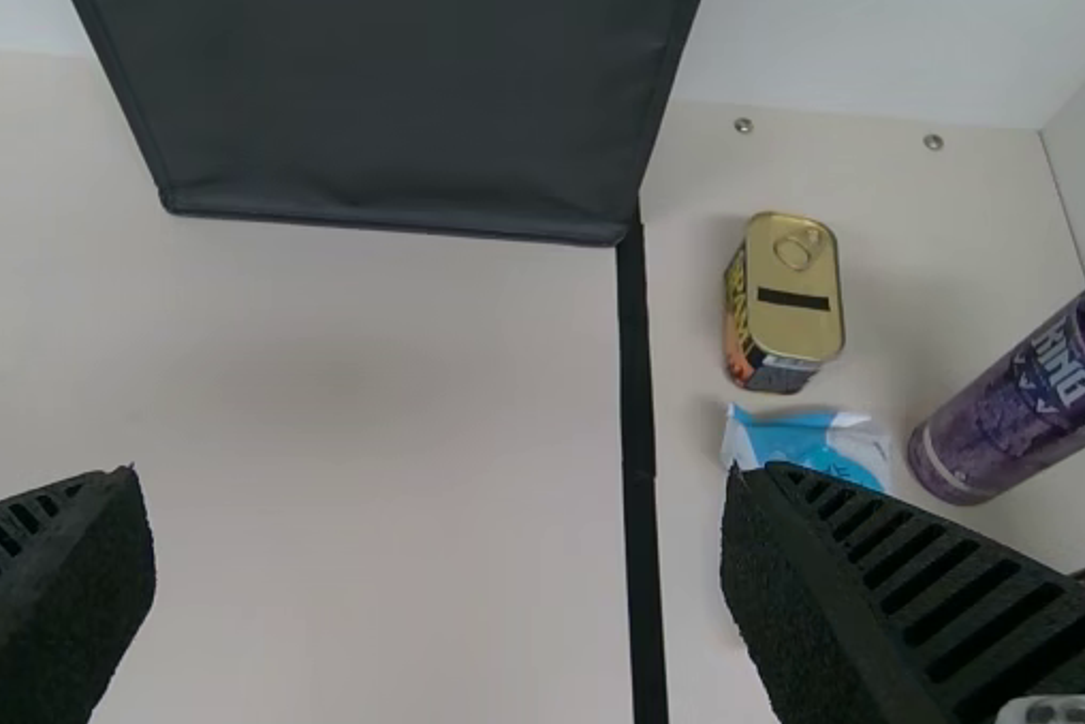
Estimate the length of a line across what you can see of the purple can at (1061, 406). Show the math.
True size ≈ 5.6 cm
Endpoints: (1023, 342), (1084, 445)
Size in pixels = sqrt((1084 - 1023)^2 + (445 - 342)^2) = 120 px
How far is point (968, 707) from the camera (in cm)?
7.0
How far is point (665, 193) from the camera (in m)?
0.561
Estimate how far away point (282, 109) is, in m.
0.453
